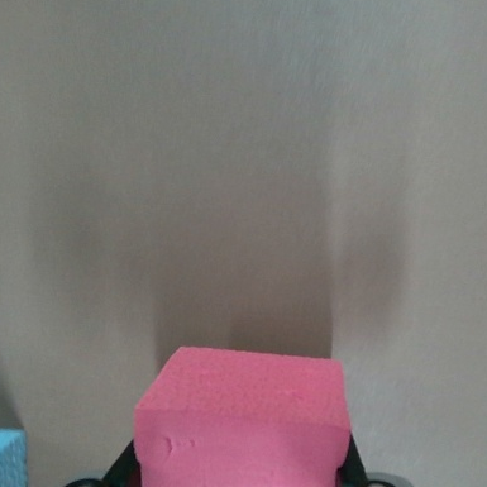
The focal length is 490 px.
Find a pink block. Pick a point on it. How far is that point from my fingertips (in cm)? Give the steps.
Where the fingertips would meet: pixel (245, 465), depth ~ 16.4 cm
Pink block: pixel (242, 433), depth ~ 12.7 cm
Ahead = object depth - fingertip depth = 12.7 - 16.4 = -3.7 cm
Right of the fingertips ~ 0.2 cm
Down from the fingertips ~ -2.2 cm
Total distance = sqrt(ahead**2 + right**2 + down**2) = sqrt((-3.7)**2 + 0.2**2 + (-2.2)**2) = 4.3 cm
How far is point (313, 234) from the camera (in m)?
0.189
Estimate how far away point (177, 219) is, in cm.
19.0
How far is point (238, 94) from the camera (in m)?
0.184
